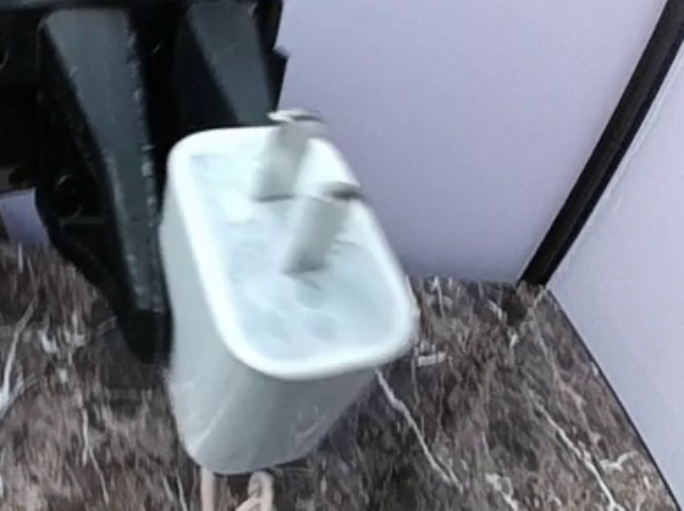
Question: how far between the spot at column 118, row 18 and the spot at column 665, row 251
[centimeters] Just the number.
Answer: 71.2

Question: What's the depth of the spot at column 118, row 18 in this frame? [centimeters] Just the number.
Answer: 12.2

Question: Please identify which of the spot at column 185, row 357 and the spot at column 575, row 438 is nearest the camera.
Answer: spot at column 185, row 357

Question: Give me the depth of the spot at column 665, row 251. [centimeters] Just the number.
Answer: 67.3

Question: Guess how far the spot at column 401, row 201 is from the lens. [centimeters] Just the number.
Answer: 71.9

Question: What's the depth to the spot at column 303, row 313? [centimeters] Just the number.
Answer: 7.6

Question: depth of the spot at column 118, row 118
[centimeters] Just the number.
Answer: 10.8

